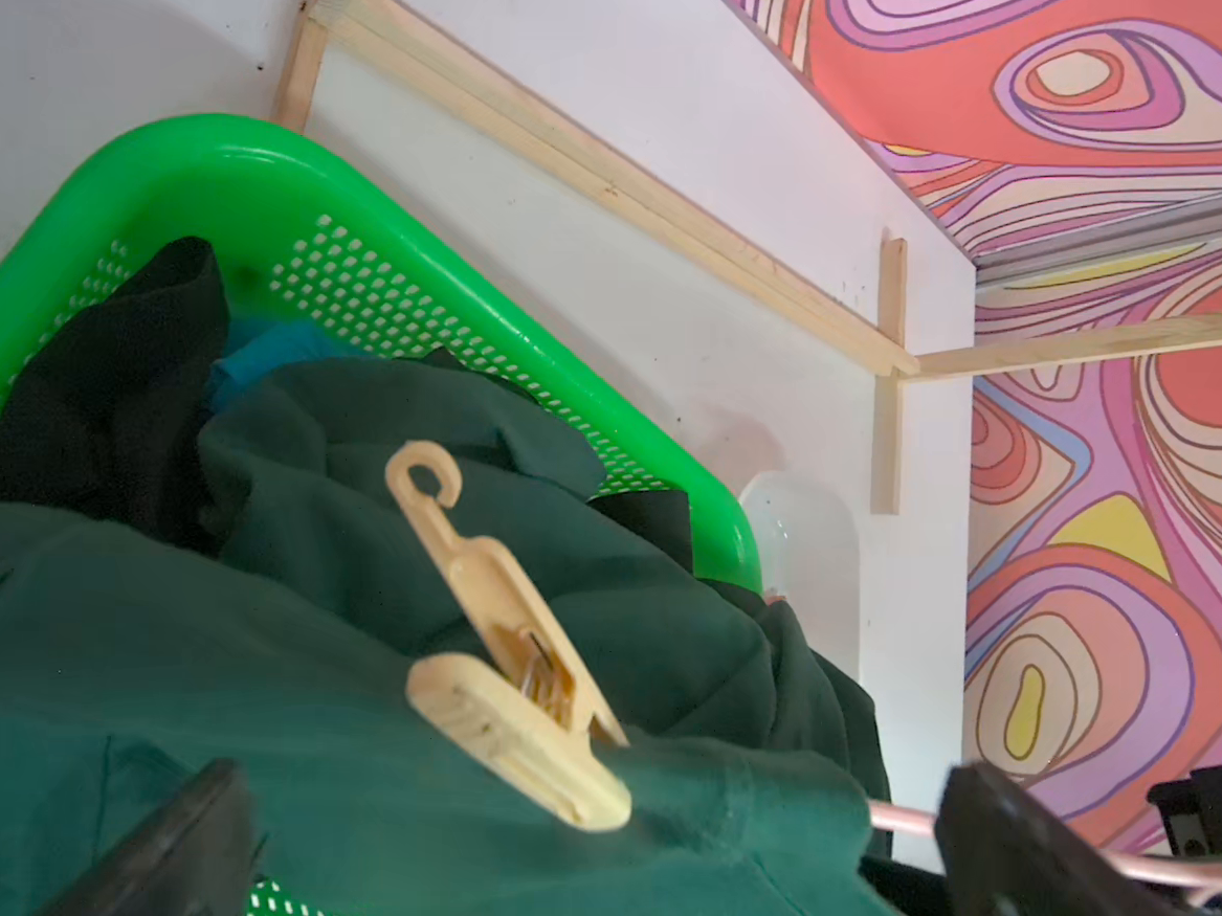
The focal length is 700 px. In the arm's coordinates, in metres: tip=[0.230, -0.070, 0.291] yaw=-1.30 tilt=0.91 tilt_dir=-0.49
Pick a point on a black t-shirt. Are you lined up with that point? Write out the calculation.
Black t-shirt: at (101, 405)
Going straight down, the gripper lands at: (163, 605)
Error right in the picture ≈ -0.035 m
Error up in the picture ≈ 0.071 m
Picture right, in the arm's axes = (cos(yaw), sin(yaw)) = (cos(-1.30), sin(-1.30)) = (0.267, -0.964)
Picture up, in the arm's axes = (-sin(yaw), cos(yaw)) = (0.964, 0.267)
Move = error right × picture right + error up × picture up = -0.035 × (0.267, -0.964) + 0.071 × (0.964, 0.267) = (0.059, 0.053) m
New position = tip + move = (0.230, -0.070) + (0.059, 0.053) = (0.289, -0.017) m
Distance to move = √(0.059² + 0.053²) = 0.079 m
Lined up (within 0.02 m)? 0.079 ≥ 0.02, so no
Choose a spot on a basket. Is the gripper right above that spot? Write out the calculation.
Basket: at (187, 156)
Going straight down, the gripper lands at: (163, 605)
Error right in the picture ≈ -0.021 m, after correcting for the viewing angle (in raw pixels, the point is right of the landing spot)
Error up in the picture ≈ 0.149 m
Picture right, in the arm's axes = (cos(yaw), sin(yaw)) = (cos(-1.30), sin(-1.30)) = (0.267, -0.964)
Picture up, in the arm's axes = (-sin(yaw), cos(yaw)) = (0.964, 0.267)
Move = error right × picture right + error up × picture up = -0.021 × (0.267, -0.964) + 0.149 × (0.964, 0.267) = (0.138, 0.060) m
New position = tip + move = (0.230, -0.070) + (0.138, 0.060) = (0.368, -0.010) m
Distance to move = √(0.138² + 0.060²) = 0.150 m
Lined up (within 0.02 m)? 0.150 ≥ 0.02, so no
